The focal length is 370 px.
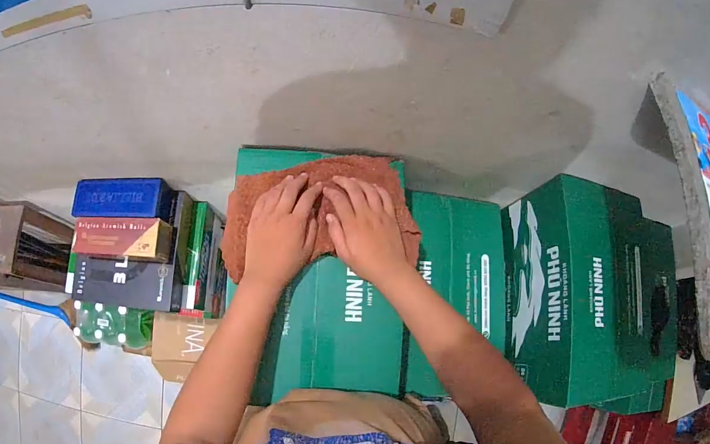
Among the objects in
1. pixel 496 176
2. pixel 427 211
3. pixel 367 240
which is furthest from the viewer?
pixel 427 211

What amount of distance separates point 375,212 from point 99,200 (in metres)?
0.55

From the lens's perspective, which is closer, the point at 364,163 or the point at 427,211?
the point at 364,163

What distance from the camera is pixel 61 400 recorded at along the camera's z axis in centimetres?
104.4

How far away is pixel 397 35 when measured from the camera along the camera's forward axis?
30.4 cm

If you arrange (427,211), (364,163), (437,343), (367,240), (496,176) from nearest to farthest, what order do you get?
(437,343) → (367,240) → (364,163) → (496,176) → (427,211)

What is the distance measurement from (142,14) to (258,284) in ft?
1.09

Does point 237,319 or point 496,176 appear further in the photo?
point 496,176

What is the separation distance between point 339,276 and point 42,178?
70.4cm

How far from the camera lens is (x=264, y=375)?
455 millimetres

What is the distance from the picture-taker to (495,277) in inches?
26.38

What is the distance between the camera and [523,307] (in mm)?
613

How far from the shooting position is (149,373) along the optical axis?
1244 millimetres

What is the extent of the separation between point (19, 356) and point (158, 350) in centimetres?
97.6

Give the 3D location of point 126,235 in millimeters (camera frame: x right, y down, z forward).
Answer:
(-420, 16, 585)

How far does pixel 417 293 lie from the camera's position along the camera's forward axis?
0.44 meters

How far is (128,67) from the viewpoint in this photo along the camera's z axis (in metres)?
0.33

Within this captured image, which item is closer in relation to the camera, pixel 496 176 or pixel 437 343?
pixel 437 343

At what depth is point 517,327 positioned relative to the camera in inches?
24.60

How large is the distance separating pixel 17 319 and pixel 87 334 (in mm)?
736

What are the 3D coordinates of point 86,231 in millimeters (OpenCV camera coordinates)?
(-515, 4, 571)

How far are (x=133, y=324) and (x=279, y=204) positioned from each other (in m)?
0.85

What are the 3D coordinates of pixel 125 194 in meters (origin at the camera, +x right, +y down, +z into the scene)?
(-0.447, -0.066, 0.621)
